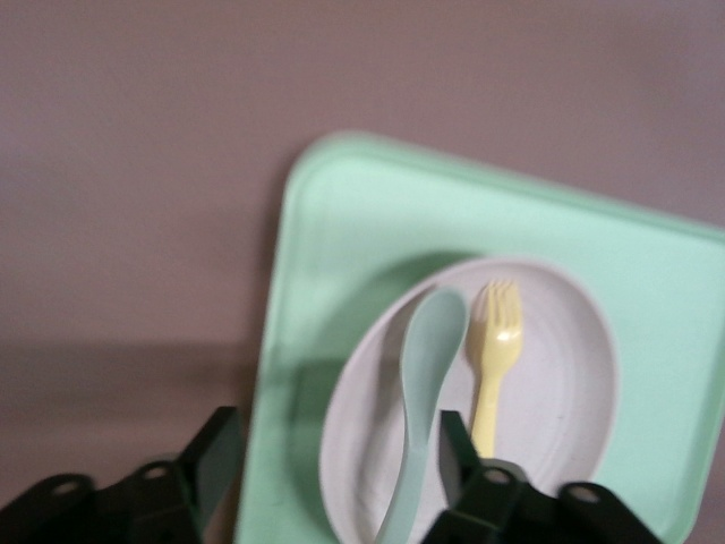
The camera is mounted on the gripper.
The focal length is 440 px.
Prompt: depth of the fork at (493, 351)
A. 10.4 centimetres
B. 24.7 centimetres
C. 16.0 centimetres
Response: B. 24.7 centimetres

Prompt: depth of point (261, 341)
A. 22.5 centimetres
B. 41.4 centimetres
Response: A. 22.5 centimetres

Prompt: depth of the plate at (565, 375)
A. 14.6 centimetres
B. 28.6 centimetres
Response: B. 28.6 centimetres

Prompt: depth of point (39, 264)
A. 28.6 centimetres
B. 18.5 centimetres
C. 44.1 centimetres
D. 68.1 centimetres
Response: B. 18.5 centimetres

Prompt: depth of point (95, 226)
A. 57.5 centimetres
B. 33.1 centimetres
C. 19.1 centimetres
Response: C. 19.1 centimetres

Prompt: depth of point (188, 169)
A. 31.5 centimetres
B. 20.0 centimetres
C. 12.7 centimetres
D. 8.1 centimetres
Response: B. 20.0 centimetres

